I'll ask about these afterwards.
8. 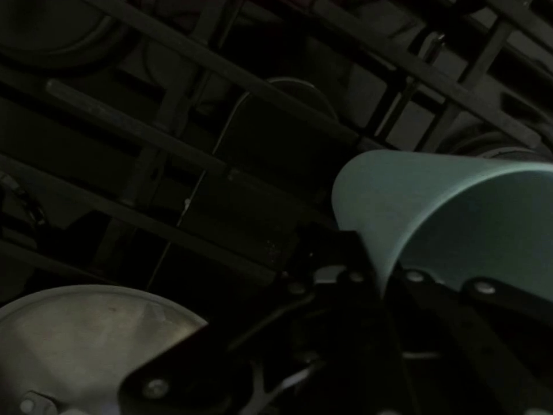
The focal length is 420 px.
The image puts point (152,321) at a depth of 28 centimetres.
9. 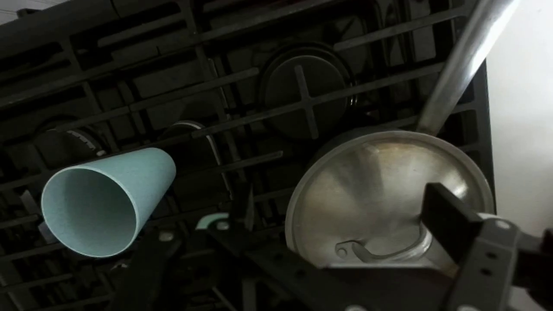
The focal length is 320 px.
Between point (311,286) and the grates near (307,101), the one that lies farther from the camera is the grates near (307,101).
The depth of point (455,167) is 30 centimetres.
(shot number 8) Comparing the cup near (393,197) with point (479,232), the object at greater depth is point (479,232).
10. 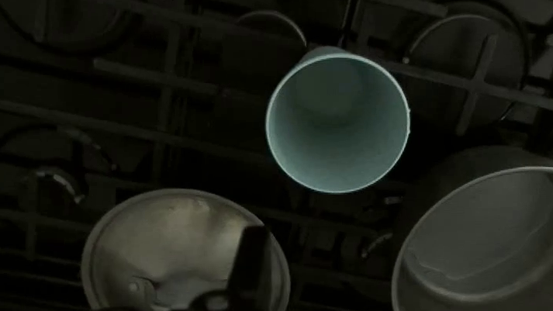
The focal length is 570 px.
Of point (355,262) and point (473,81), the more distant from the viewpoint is point (355,262).
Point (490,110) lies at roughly 51 centimetres from the camera.
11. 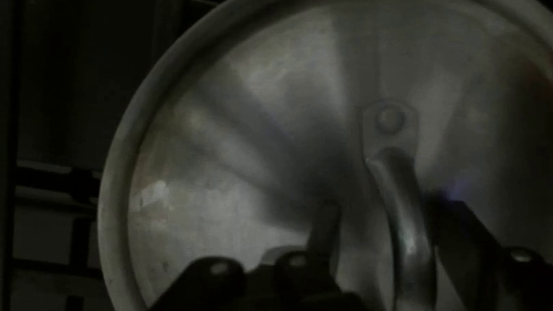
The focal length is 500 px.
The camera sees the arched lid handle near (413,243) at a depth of 15 centimetres.
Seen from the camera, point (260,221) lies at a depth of 18 centimetres.
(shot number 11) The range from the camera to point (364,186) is 18 centimetres.
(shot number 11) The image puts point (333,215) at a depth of 16 centimetres.
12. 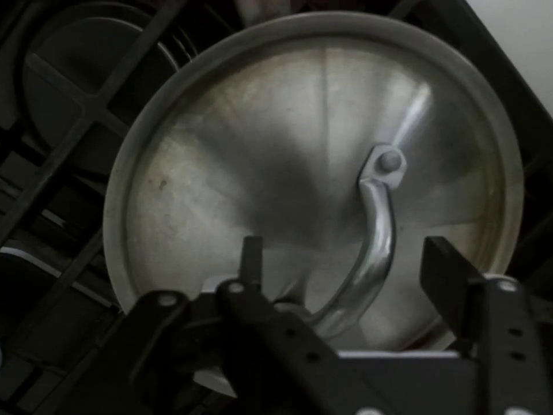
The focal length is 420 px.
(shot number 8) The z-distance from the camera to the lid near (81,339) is 28 centimetres.
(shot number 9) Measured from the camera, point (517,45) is 37 centimetres away.
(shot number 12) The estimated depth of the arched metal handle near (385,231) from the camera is 17 centimetres.
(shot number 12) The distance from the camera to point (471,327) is 13 centimetres.
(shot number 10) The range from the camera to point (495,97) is 50 centimetres.
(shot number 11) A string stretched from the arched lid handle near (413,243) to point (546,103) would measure 8 centimetres.
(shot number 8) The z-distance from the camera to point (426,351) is 10 centimetres.
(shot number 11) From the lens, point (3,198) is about 18 centimetres away.
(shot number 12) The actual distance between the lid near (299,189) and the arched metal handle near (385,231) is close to 4 centimetres.
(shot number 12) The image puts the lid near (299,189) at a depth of 18 centimetres.
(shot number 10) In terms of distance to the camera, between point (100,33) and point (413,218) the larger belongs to point (100,33).
